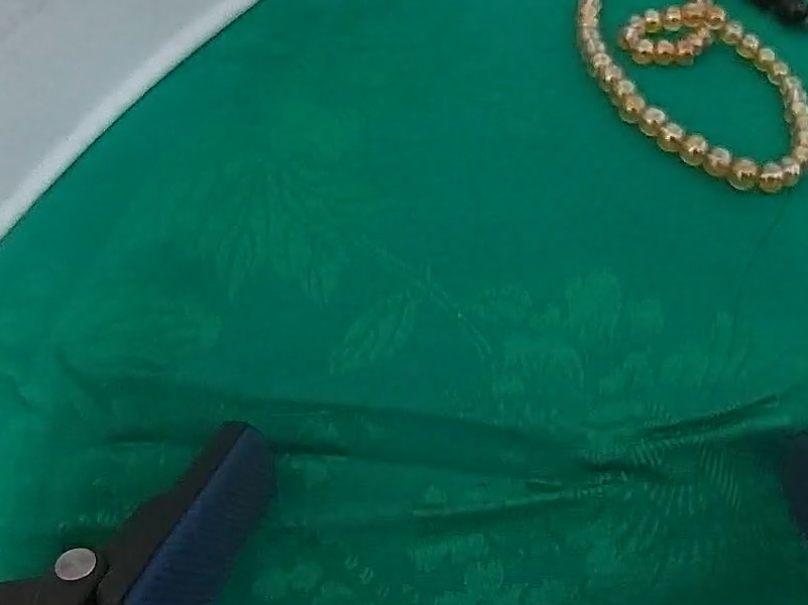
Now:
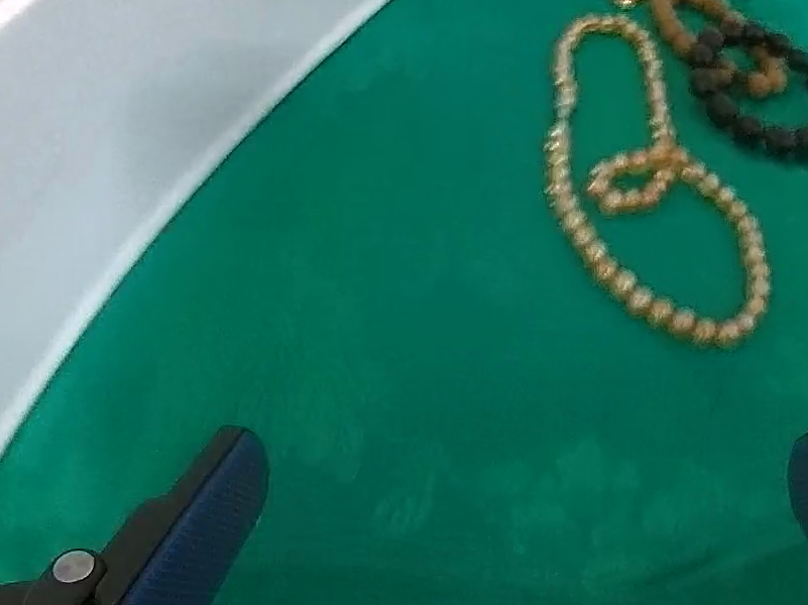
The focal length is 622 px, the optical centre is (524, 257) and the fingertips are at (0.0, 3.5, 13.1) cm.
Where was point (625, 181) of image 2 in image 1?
[658, 34]
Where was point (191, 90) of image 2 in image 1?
out of view
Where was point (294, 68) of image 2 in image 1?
out of view
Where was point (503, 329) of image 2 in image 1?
[516, 152]
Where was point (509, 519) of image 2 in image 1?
[502, 350]
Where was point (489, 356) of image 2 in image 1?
[497, 177]
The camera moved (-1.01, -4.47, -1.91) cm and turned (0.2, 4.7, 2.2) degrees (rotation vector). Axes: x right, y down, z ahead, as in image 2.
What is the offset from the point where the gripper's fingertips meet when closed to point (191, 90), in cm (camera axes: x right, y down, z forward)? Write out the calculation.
In image 1: out of view, so can't triangulate
Depth ≈ 16.8 cm
Right of the camera ≈ -10.3 cm
Down from the camera ≈ -5.2 cm
Offset = (right, down, depth) − fingertips = (-10.3, -5.2, 16.8) − (0.0, 3.5, 13.1) = (-10.3, -8.7, 3.7) cm
Between the fingers? no
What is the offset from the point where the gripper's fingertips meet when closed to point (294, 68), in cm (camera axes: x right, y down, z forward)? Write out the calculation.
In image 1: out of view, so can't triangulate
Depth ≈ 21.6 cm
Right of the camera ≈ -8.7 cm
Down from the camera ≈ -7.2 cm
Offset = (right, down, depth) − fingertips = (-8.7, -7.2, 21.6) − (0.0, 3.5, 13.1) = (-8.7, -10.7, 8.5) cm
Between the fingers? no
